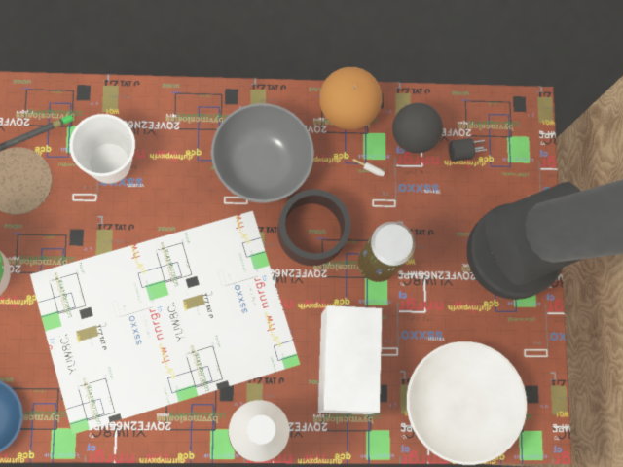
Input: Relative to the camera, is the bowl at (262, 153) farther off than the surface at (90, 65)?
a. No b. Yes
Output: a. No
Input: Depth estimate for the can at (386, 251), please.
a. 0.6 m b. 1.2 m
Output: b. 1.2 m
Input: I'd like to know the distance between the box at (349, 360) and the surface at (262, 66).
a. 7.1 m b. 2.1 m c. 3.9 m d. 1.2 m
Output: d. 1.2 m
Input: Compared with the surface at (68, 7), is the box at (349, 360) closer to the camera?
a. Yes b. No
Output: a. Yes
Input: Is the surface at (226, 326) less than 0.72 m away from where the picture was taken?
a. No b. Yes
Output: a. No
